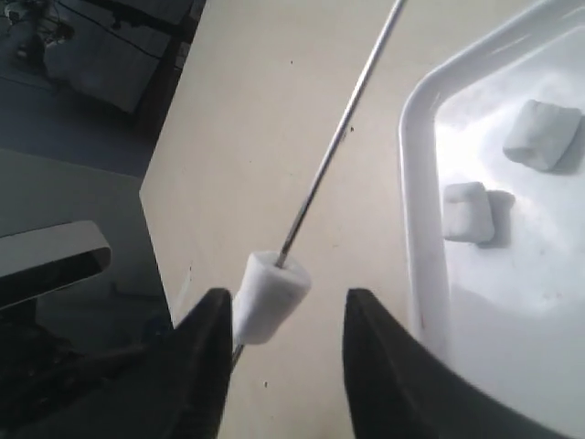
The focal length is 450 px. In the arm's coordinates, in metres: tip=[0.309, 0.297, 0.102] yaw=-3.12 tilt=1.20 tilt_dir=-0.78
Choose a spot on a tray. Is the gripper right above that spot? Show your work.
Tray: pixel (496, 308)
Spot straight below the gripper: (538, 341)
Error right in the picture ≈ -0.016 m
Error up in the picture ≈ 0.013 m
Picture right, in the arm's axes = (cos(yaw), sin(yaw)) = (cos(-3.12), sin(-3.12)) = (-1.000, -0.022)
Picture up, in the arm's axes = (-sin(yaw), cos(yaw)) = (0.022, -1.000)
Move = error right × picture right + error up × picture up = -0.016 × (-1.000, -0.022) + 0.013 × (0.022, -1.000) = (0.016, -0.013) m
New position = tip + move = (0.309, 0.297) + (0.016, -0.013) = (0.325, 0.284) m
Distance to move = √(0.016² + (-0.013)²) = 0.021 m
Lined up (within 0.02 m)? 0.021 ≥ 0.02, so no
